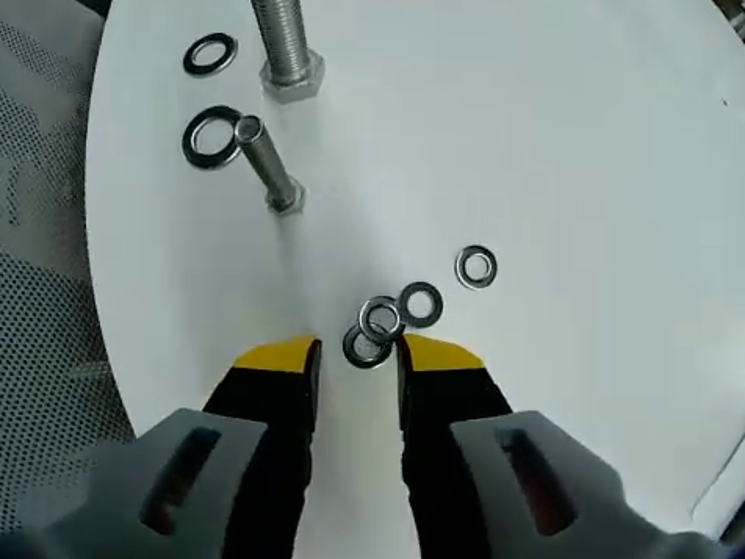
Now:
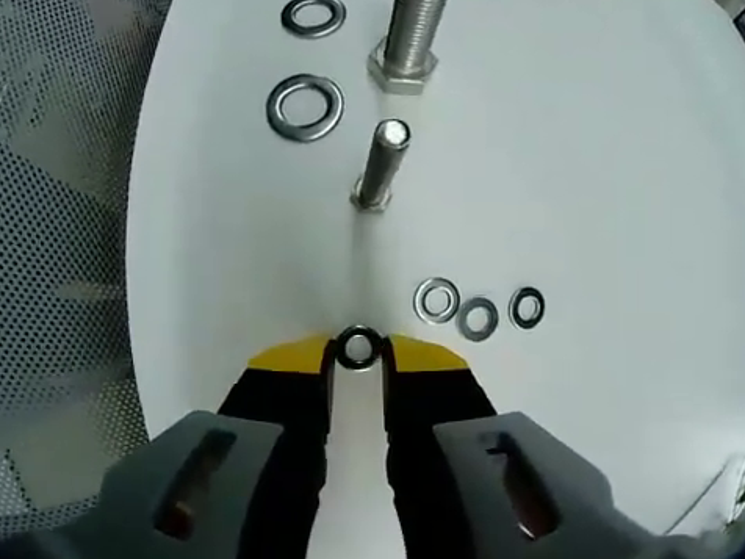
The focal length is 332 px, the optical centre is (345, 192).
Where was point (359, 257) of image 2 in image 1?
[290, 258]
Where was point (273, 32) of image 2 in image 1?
[179, 78]
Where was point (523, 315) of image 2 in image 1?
[474, 275]
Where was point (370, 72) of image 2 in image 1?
[265, 89]
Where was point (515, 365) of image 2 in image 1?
[485, 325]
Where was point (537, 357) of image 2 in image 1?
[508, 311]
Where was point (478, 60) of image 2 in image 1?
[368, 45]
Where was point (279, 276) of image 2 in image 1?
[224, 293]
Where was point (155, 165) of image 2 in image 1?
[105, 223]
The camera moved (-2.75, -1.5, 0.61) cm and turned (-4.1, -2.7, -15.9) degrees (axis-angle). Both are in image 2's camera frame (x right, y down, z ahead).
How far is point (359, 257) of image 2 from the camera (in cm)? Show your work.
Same point in image 1: (290, 258)
Lens distortion: small
Corrected for the turn = (290, 258) rotated by (4.1, 2.7, 15.9) degrees = (294, 218)
Parallax in x = 294 - 359 = -65 px
Pixels from centre = 294 - 345 = -51 px
Depth = (focal length × move right - pixels from centre × move ahead) / parallax = (332 × (-2.75) - (-51) × 0.61) / (-65) = (-913 - (-31.11)) / (-65) = -881.89 / (-65) = 13.6 cm
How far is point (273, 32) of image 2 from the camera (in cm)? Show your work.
Same point in image 1: (179, 78)
Lens distortion: too large to triangulate
Estimated depth ≈ 16.4 cm
